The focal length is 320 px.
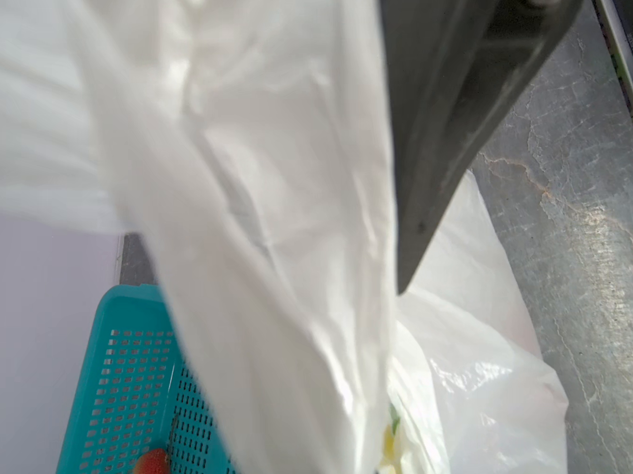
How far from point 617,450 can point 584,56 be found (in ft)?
1.198

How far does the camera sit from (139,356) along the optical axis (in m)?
0.420

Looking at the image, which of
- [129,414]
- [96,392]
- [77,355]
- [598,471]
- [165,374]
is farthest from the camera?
[77,355]

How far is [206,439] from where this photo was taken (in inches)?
16.16

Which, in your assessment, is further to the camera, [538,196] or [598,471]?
[538,196]

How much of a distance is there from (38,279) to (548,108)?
68.9cm

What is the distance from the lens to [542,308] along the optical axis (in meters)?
0.301

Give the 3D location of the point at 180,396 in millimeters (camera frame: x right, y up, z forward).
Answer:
(-183, -203, 442)

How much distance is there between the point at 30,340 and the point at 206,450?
0.282 metres

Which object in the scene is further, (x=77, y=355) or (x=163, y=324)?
(x=77, y=355)

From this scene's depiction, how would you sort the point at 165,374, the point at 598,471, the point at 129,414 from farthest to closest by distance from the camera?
the point at 165,374
the point at 129,414
the point at 598,471

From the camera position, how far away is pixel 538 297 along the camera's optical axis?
1.000 feet

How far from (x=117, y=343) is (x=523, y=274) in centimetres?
46.7

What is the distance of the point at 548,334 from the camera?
294mm

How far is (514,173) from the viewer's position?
1.114 feet

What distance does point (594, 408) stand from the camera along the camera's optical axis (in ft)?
0.881

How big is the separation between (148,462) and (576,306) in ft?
1.666

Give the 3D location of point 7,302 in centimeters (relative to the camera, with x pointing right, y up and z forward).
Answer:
(-40.6, -8.2, 44.2)

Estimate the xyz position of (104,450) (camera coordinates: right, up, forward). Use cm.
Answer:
(-24.9, -23.7, 38.8)

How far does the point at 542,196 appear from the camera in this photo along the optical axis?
1.061 feet

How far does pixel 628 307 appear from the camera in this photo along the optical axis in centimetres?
27.5

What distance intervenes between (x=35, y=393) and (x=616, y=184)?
73.2 cm

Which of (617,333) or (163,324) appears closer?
(617,333)
